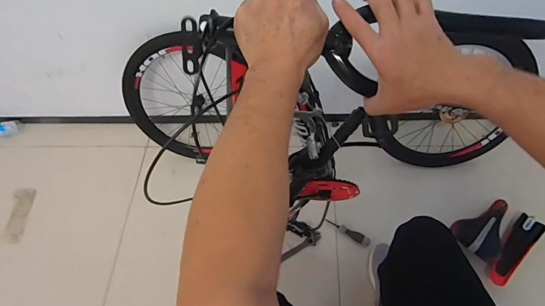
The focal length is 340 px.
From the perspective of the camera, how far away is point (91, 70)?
128.1cm

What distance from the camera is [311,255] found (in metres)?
1.174

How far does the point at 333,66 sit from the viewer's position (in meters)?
0.427

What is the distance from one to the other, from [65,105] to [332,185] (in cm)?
133.4

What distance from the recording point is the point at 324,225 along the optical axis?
121.3 centimetres

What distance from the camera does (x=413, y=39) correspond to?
0.377 metres

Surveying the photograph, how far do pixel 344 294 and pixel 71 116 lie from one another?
1454 mm

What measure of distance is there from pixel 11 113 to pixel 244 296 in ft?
6.131

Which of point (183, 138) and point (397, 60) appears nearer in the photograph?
point (397, 60)

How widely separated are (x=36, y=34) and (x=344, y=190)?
3.738 feet

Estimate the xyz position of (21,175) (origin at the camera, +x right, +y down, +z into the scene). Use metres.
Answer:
(-1.088, 0.096, 1.461)

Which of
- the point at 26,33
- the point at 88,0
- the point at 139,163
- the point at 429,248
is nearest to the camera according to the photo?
the point at 429,248

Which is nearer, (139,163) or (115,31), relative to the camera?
(115,31)

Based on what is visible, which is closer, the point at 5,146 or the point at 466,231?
the point at 466,231

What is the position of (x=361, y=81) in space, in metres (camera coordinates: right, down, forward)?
(0.114, -0.091, 0.429)

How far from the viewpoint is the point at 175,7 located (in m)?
1.009

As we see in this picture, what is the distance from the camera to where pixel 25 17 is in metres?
1.089

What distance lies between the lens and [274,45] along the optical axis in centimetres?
36.7

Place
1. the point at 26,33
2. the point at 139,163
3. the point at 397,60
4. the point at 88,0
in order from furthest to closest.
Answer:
the point at 139,163 → the point at 26,33 → the point at 88,0 → the point at 397,60

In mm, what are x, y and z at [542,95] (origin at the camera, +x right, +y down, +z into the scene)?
(250, -53, 313)

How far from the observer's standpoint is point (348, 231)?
3.902 ft

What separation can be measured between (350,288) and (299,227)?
10.14 inches
